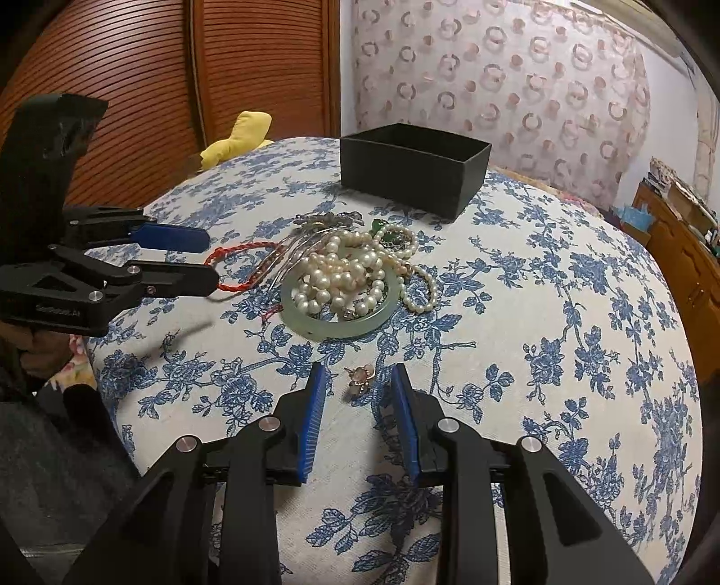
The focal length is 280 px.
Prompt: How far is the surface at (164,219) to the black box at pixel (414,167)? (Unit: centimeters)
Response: 28.4 centimetres

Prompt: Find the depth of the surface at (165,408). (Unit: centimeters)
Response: 11.4 centimetres

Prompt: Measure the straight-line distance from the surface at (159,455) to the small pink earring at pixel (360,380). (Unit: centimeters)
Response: 11.1 centimetres

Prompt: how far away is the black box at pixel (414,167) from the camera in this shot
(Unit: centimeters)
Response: 21.9 centimetres

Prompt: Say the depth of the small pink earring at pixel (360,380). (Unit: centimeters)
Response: 12.1 centimetres

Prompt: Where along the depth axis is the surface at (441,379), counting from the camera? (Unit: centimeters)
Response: 13.1 centimetres

